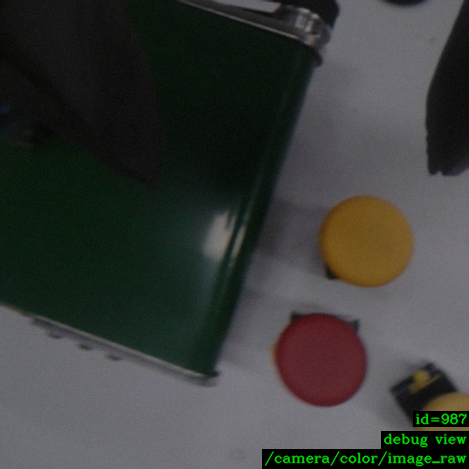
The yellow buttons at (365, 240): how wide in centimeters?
~3.8 cm
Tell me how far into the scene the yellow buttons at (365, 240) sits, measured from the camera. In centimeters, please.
~19.4 cm
